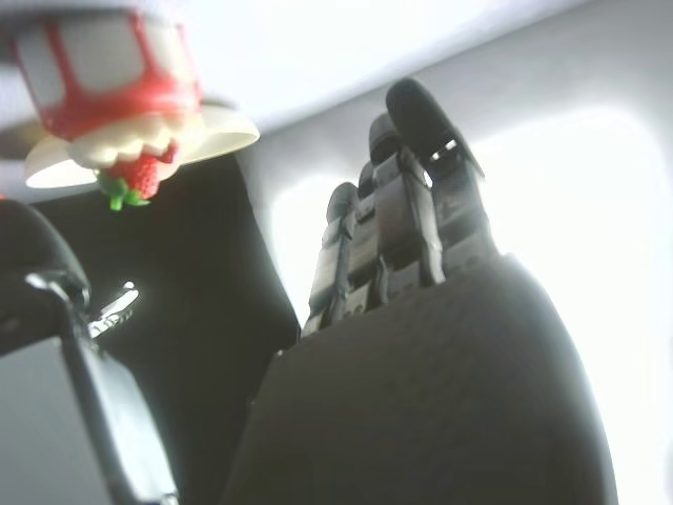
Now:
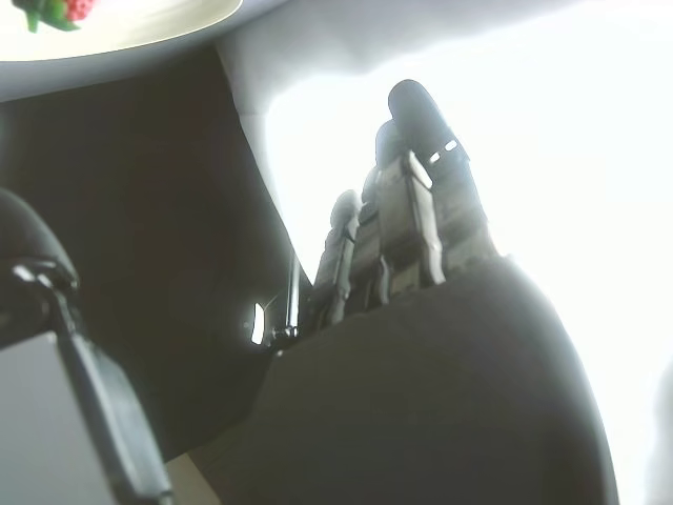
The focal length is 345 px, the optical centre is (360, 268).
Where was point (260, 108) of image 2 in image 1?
[270, 203]
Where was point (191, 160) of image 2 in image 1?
[207, 246]
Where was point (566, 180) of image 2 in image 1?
[542, 270]
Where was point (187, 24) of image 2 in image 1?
[212, 149]
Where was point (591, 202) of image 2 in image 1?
[567, 289]
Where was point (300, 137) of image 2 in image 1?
[306, 228]
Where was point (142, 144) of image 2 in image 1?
[163, 233]
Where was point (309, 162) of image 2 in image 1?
[314, 250]
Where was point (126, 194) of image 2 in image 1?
[144, 278]
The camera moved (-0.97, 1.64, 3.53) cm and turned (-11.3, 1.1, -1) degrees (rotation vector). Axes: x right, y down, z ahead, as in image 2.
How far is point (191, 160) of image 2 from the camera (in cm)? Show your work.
Same point in image 1: (207, 246)
Lens distortion: small
Corrected for the turn = (207, 246) rotated by (11.3, -1.1, 1) degrees = (195, 172)
Disparity in y = 172 - 160 = 12 px
Pixels from centre = 172 - 268 = -96 px
Depth = (focal length * move down - pixels from centre * move ahead) / disparity = (345 * 1.64 - (-96) * 3.53) / 12 = (565.8 - (-338.88)) / 12 = 904.68 / 12 = 75.4 cm
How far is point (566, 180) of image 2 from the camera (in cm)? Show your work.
Same point in image 1: (542, 270)
Lens distortion: small
Corrected for the turn = (542, 270) rotated by (11.3, -1.1, 1) degrees = (537, 205)
Disparity in x = 537 - 566 = -29 px
Pixels from centre = 537 - 360 = 177 px
Depth = (focal length * move right - pixels from centre * move ahead) / disparity = (345 * (-0.97) - 177 * 3.53) / (-29) = (-334.65 - 624.81) / (-29) = -959.46 / (-29) = 33.1 cm
